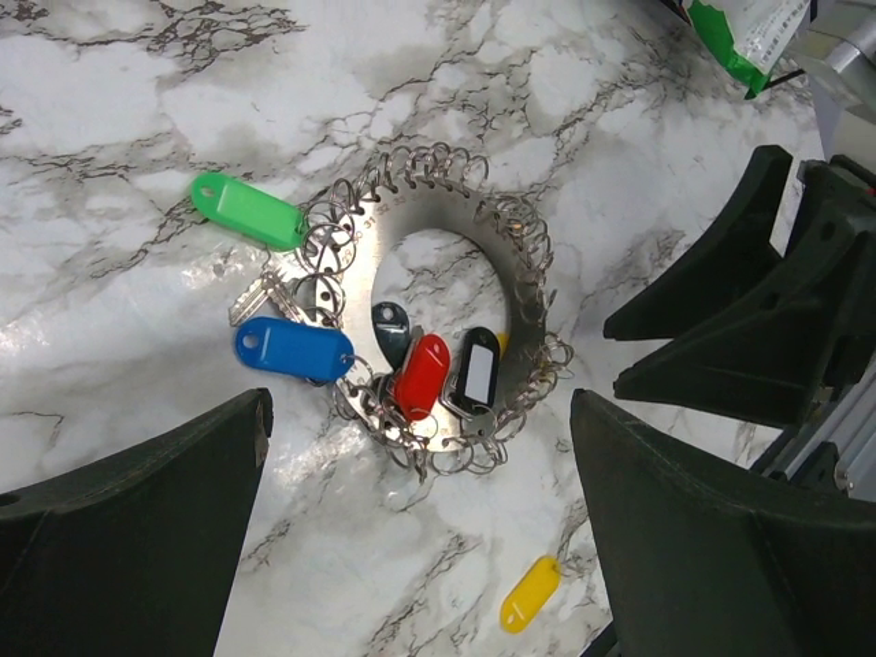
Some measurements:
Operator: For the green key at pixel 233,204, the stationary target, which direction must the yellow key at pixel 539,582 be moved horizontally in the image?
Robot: left
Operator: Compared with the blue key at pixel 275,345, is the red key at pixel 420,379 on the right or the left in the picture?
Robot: right
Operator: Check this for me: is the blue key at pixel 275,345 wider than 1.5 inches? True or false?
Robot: false
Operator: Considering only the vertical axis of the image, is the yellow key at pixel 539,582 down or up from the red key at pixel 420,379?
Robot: down
